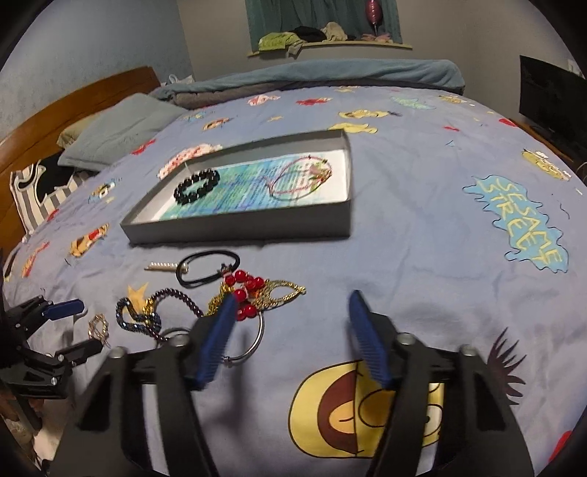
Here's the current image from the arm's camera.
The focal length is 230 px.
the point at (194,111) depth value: 100 cm
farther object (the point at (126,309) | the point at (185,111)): the point at (185,111)
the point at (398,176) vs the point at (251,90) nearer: the point at (398,176)
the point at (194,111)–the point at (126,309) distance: 117 cm
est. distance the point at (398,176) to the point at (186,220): 24 cm
